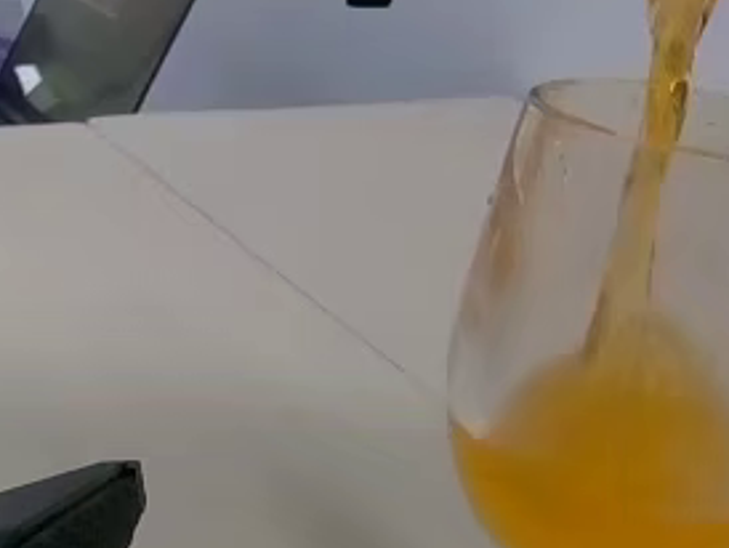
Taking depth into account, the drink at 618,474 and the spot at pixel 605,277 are 0.034 metres apart.
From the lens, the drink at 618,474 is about 0.174 metres away.
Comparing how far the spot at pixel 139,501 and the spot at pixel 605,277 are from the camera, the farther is the spot at pixel 605,277.
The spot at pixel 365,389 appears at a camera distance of 0.433 metres.
